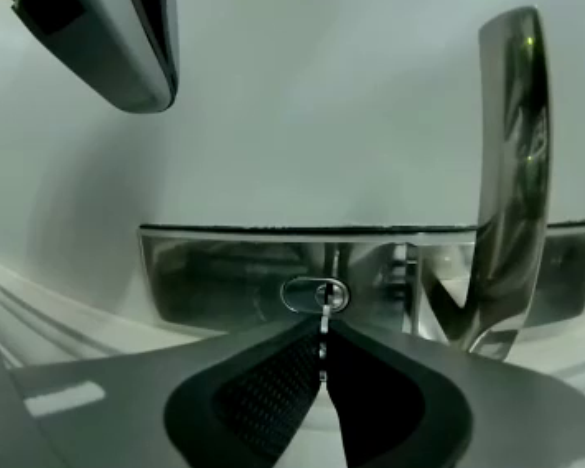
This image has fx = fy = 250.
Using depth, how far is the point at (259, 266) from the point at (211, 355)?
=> Best guess: 65 millimeters.
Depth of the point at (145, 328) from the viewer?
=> About 190 millimeters from the camera.
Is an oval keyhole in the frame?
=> Yes
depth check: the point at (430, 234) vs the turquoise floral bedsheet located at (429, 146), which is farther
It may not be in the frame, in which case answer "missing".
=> missing
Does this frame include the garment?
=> No
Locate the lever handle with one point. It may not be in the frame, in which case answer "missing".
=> (513, 160)
